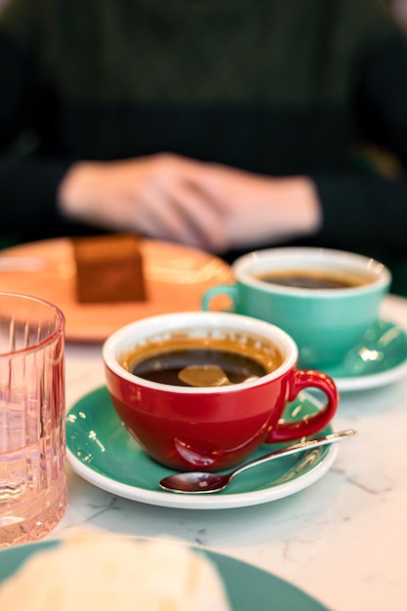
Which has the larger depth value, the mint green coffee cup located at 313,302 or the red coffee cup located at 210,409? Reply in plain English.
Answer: The mint green coffee cup is the farther one.
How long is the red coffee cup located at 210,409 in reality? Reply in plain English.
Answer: That's around 4.4 in.
